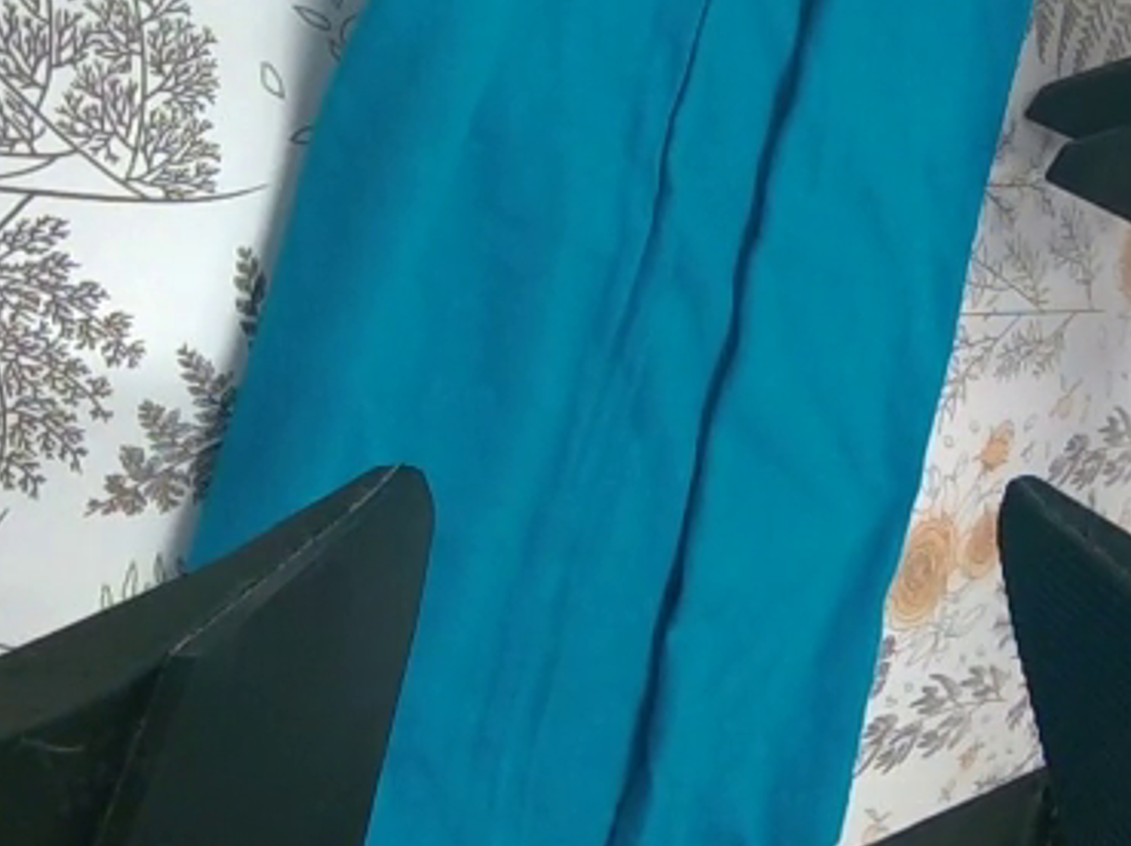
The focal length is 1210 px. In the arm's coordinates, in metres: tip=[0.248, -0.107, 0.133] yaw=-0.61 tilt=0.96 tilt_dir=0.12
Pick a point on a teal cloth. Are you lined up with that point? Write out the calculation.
Teal cloth: at (626, 246)
Where the gripper would land if lowered straight down: (277, 324)
Offset right in the image ≈ 0.088 m
Offset up in the image ≈ 0.000 m
Image right, in the arm's axes = (cos(yaw), sin(yaw)) = (cos(-0.61), sin(-0.61)) = (0.820, -0.573)
Image up, in the arm's axes = (-sin(yaw), cos(yaw)) = (0.573, 0.820)
Move = offset right * image right + offset up * image up = 0.088 * (0.820, -0.573) + 0.000 * (0.573, 0.820) = (0.072, -0.050) m
Goal = tip + move = (0.248, -0.107) + (0.072, -0.050) = (0.320, -0.157) m
Distance to move = sqrt(0.072^2 + (-0.050)^2) = 0.088 m
Lined up (within 0.02 m)? 0.088 >= 0.02, so no
